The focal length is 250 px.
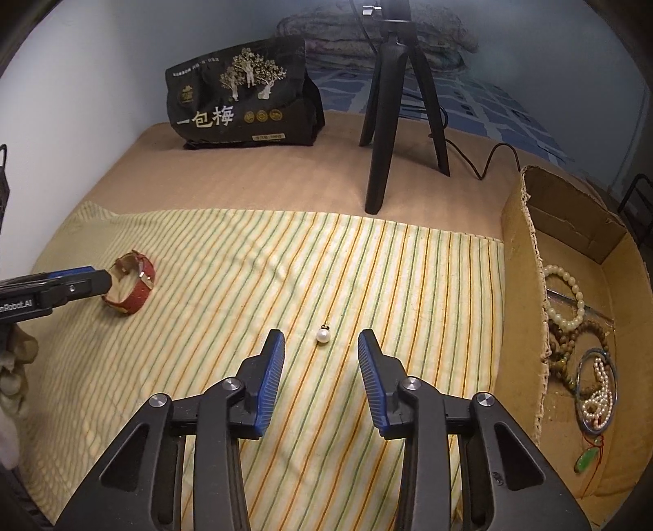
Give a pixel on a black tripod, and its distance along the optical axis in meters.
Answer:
(392, 106), 0.168 meters

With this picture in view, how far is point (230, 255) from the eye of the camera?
0.629 feet

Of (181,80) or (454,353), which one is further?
(181,80)

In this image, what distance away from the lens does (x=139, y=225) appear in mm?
229

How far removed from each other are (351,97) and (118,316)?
0.564 meters

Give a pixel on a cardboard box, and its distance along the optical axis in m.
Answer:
(516,229), 0.135 m

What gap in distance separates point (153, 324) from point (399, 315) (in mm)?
180

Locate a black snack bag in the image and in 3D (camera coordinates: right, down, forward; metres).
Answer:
[241, 94], at (-0.104, -0.229, 0.255)

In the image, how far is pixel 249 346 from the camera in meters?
0.148

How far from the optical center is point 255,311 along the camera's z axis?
0.162 m

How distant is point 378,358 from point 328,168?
222 millimetres

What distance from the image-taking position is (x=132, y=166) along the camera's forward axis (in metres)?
0.340

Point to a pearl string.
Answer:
[598,398]

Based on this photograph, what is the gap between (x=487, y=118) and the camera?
1.346ft

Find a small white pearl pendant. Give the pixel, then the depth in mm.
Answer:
(323,336), 146 mm

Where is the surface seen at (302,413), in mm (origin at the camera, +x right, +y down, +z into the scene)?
(-10, 78, 122)

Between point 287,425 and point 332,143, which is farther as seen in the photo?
point 332,143

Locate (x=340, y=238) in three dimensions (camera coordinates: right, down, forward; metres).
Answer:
(0.014, -0.026, 0.192)

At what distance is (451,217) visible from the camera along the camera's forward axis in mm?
205

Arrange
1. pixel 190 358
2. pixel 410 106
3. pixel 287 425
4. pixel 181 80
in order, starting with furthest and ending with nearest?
pixel 410 106 > pixel 181 80 > pixel 190 358 > pixel 287 425

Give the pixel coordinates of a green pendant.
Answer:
(586,460)

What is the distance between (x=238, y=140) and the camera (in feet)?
0.996

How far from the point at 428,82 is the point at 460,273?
177 mm
